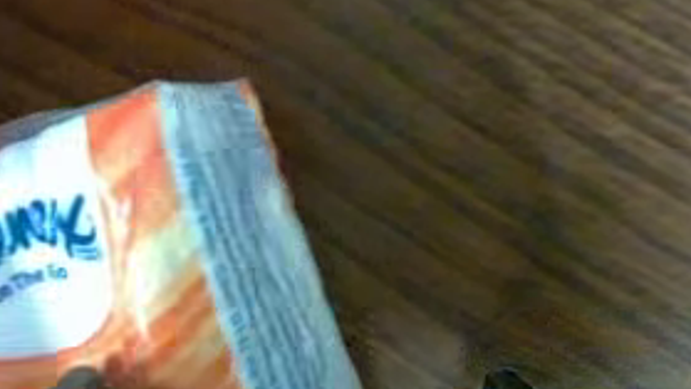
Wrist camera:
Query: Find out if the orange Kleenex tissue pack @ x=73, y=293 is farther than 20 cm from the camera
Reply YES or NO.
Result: NO
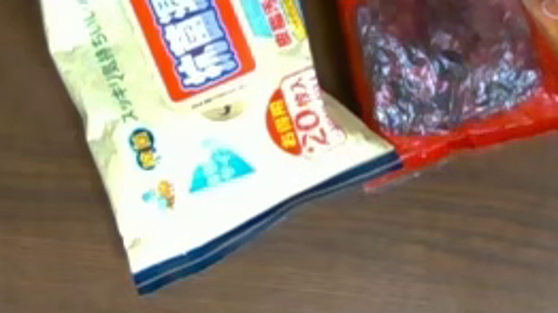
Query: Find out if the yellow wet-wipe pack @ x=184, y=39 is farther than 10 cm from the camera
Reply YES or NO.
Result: YES
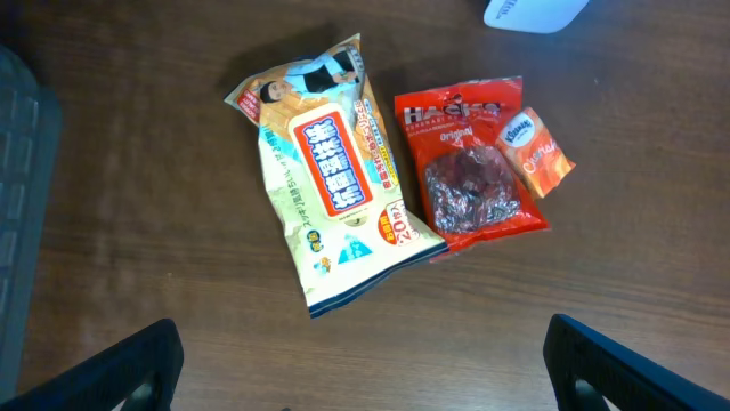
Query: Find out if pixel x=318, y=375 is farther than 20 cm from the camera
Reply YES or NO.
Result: YES
